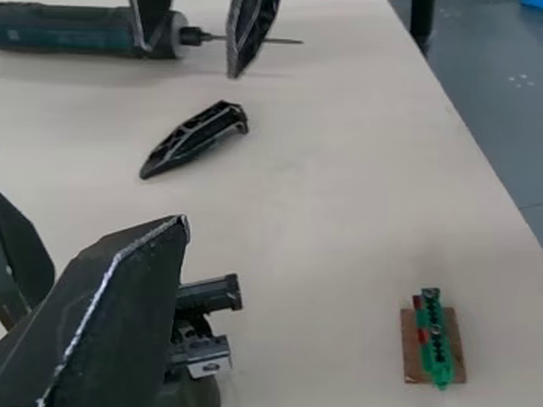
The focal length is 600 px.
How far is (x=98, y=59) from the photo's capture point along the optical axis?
497 millimetres

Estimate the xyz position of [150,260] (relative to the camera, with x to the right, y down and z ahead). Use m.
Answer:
(-0.017, 0.008, 0.087)

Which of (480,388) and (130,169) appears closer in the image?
(480,388)

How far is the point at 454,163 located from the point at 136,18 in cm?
20.8

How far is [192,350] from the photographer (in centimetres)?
22.0

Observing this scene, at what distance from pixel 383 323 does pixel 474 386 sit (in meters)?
0.052

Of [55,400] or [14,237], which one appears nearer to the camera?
[55,400]

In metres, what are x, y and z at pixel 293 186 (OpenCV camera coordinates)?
(0.014, -0.011, 0.365)

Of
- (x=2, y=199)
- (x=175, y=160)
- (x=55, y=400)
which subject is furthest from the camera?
(x=175, y=160)

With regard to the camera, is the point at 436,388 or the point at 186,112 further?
the point at 186,112

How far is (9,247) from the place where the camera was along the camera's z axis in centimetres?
17.5

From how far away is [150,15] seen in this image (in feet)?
1.140

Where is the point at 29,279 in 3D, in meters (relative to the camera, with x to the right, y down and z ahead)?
(-0.070, 0.022, 0.183)

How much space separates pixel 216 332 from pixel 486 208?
166mm

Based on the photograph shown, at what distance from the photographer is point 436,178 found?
357mm

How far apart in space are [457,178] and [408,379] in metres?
0.143

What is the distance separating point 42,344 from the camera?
0.066m

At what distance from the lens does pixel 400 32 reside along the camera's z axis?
0.482 meters

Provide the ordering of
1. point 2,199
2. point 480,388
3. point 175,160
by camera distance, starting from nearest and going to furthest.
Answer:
point 2,199
point 480,388
point 175,160

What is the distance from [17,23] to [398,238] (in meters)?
0.345

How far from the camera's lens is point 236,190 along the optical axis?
36.9 cm

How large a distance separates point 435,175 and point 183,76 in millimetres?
213

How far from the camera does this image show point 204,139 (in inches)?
15.36
